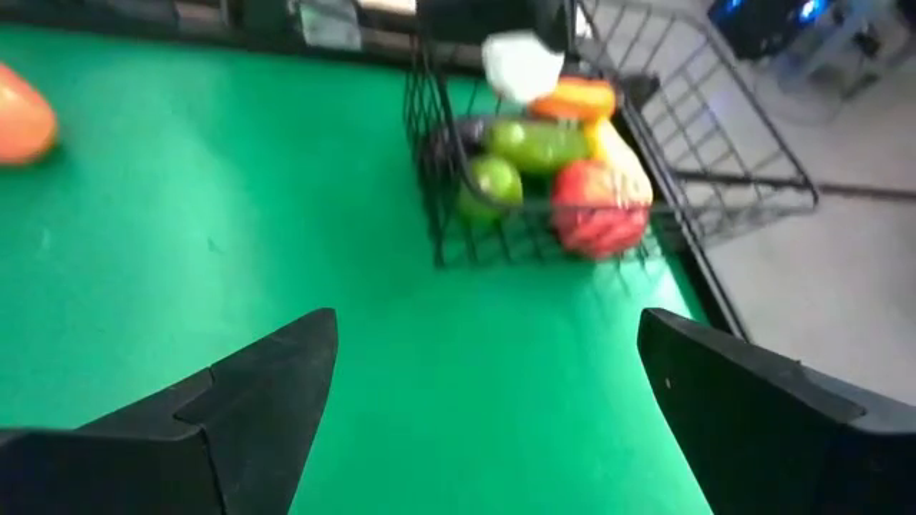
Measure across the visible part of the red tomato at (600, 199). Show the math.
Actual size ≈ 7.7 cm
Endpoints: (600, 162), (600, 258)
Size in pixels = 258 − 162 = 96 px
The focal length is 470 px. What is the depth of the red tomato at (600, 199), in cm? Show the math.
Distance = focal length × actual size / size in pixels = 470 × 7.7 / 96 = 37.7 cm
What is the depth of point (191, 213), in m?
0.315
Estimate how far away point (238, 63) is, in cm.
39.8
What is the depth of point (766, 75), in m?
2.813
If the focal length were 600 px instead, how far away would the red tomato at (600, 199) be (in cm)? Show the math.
Distance = focal length × actual size / size in pixels = 600 × 7.7 / 96 = 48.1 cm
